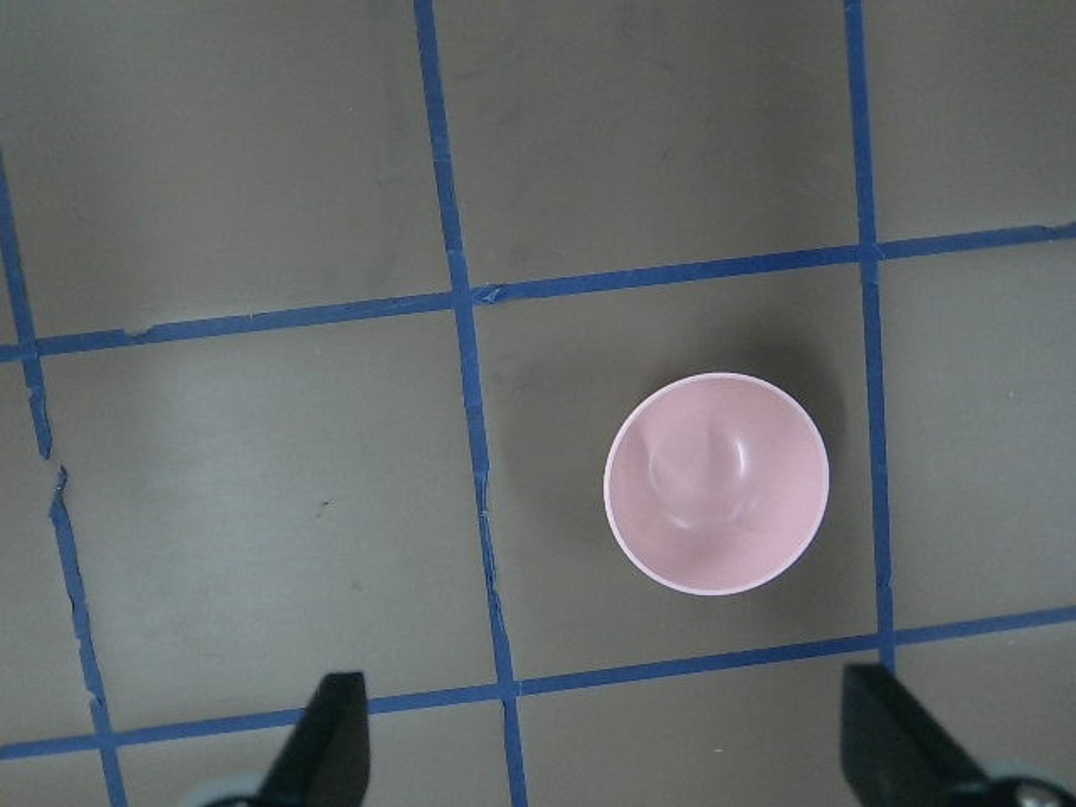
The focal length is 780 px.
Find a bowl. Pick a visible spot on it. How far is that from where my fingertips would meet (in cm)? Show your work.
Where the fingertips would meet: pixel (599, 687), depth ≈ 16.0 cm
Bowl: pixel (715, 466), depth ≈ 45.9 cm
Forward = object depth - fingertip depth = 45.9 - 16.0 = 29.9 cm
Right of the fingertips ≈ 9.1 cm
Down from the fingertips ≈ -2.2 cm
Distance = sqrt(forward^2 + right^2 + down^2) = sqrt(29.9^2 + 9.1^2 + (-2.2)^2) = 31.3 cm
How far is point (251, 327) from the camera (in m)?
0.44
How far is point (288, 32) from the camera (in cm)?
41.6
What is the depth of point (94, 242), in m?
0.43
